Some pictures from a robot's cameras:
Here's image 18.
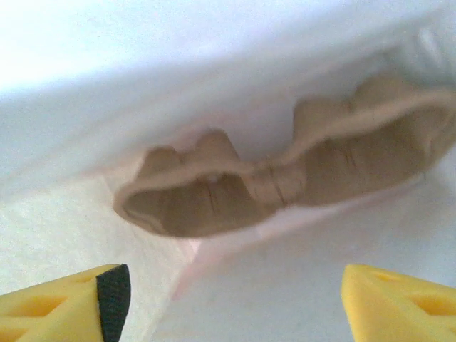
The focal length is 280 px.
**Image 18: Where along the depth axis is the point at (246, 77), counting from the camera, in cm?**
~22.9 cm

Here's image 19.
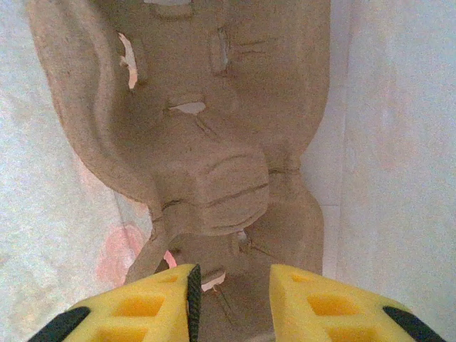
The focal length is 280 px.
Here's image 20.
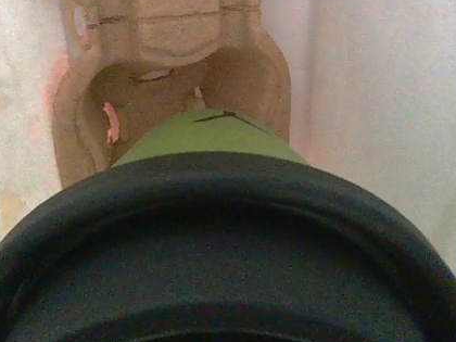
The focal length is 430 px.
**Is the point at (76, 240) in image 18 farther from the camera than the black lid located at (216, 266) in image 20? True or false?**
True

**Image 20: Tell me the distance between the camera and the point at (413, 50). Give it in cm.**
~21.9 cm

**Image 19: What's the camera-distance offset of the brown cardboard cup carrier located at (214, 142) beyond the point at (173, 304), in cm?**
~4.8 cm

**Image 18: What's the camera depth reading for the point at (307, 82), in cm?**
~22.2 cm

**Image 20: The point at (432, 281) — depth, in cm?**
~6.6 cm

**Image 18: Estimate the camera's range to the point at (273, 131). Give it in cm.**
~23.8 cm

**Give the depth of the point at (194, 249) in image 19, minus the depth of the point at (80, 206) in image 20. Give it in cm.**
10.5 cm

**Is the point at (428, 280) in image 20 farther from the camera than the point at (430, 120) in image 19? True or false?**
False

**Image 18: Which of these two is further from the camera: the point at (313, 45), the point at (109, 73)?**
The point at (109, 73)

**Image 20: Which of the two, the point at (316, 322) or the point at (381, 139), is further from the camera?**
The point at (381, 139)

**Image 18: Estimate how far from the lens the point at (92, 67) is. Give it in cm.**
~24.8 cm

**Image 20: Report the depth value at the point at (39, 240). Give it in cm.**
~6.1 cm

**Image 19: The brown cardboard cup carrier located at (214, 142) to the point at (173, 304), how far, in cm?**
~6.5 cm

